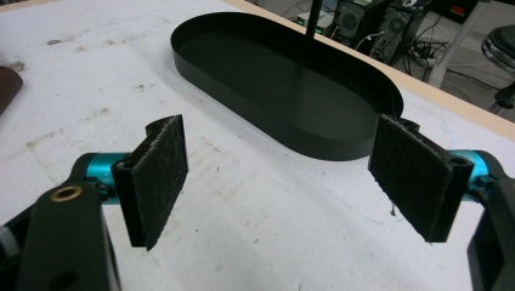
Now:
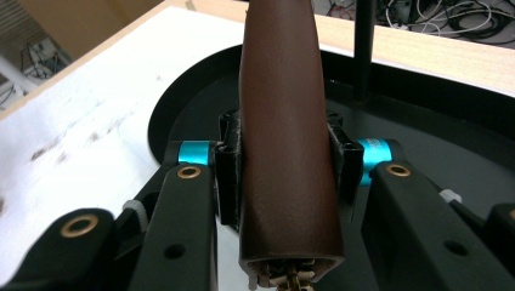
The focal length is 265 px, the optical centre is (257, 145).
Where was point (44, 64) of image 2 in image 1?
out of view
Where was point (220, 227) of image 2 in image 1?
[212, 100]
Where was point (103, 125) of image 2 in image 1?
[118, 37]
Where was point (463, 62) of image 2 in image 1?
hidden
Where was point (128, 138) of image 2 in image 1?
[141, 49]
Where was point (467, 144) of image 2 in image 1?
[350, 89]
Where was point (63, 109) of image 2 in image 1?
[76, 19]
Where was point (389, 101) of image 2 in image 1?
[318, 65]
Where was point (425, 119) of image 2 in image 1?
[334, 76]
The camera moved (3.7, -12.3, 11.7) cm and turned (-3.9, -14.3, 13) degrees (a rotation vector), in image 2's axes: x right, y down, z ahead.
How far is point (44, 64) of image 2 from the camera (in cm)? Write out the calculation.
Match in image 1: out of view, so can't triangulate
Depth ≈ 180.6 cm
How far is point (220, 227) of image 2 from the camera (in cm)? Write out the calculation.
Match in image 1: (212, 100)
Lens distortion: small
With the camera's turn undone = (212, 100) rotated by (3.9, 14.3, -13) degrees = (267, 86)
Shift in y = 86 - 227 = -141 px
Pixels from centre = 86 - 145 = -59 px
Depth = (focal length · move down - pixels from centre · move ahead) / shift = (265 · (-12.3) - (-59) · 11.7) / (-141) = (-3259.5 - (-690.3)) / (-141) = -2569.2 / (-141) = 18.2 cm
